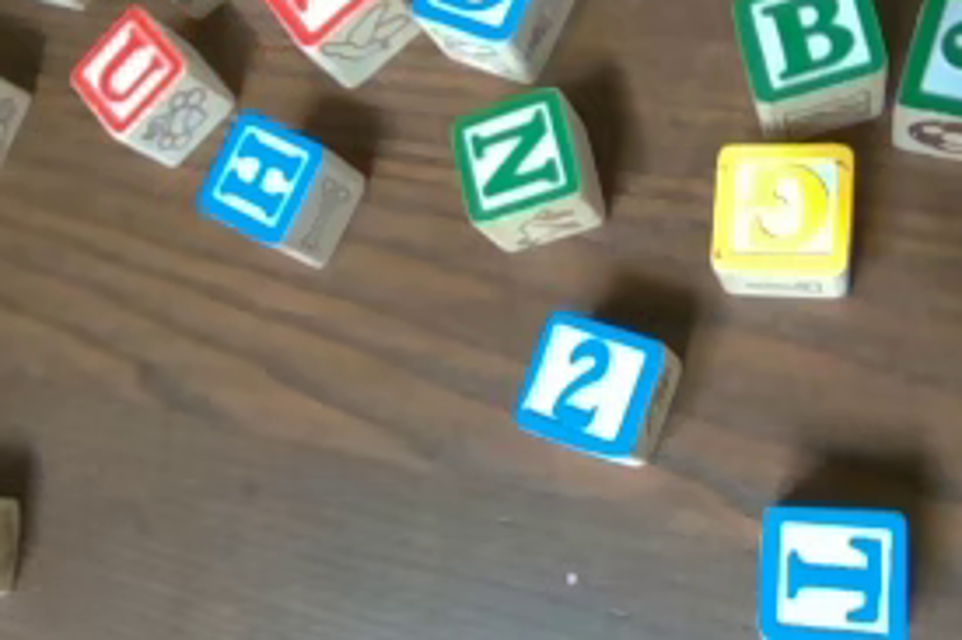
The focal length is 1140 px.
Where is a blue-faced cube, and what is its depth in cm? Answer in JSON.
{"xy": [834, 550], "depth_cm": 24.6}
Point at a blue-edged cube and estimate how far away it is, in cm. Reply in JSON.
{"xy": [281, 190], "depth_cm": 30.6}
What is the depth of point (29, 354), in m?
0.367
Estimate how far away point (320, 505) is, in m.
0.324
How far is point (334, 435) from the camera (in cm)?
32.5
